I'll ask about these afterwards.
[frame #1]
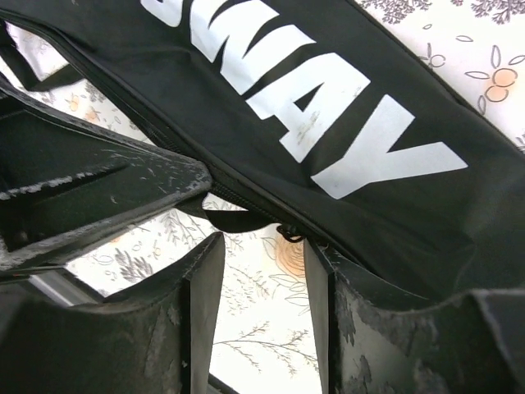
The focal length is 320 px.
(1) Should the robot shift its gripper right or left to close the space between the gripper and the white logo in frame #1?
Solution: right
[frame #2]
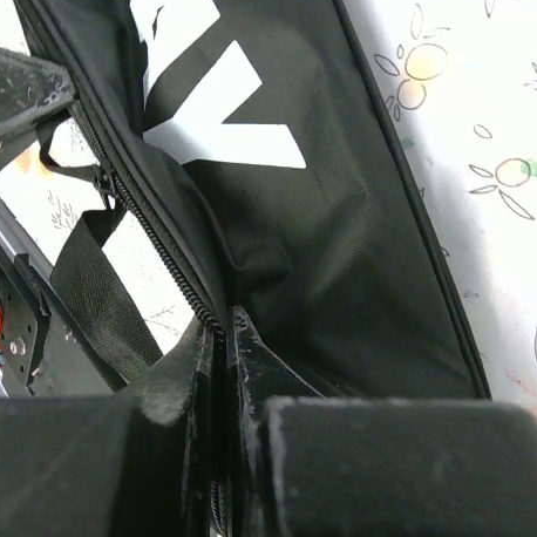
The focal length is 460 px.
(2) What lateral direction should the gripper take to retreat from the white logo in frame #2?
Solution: right
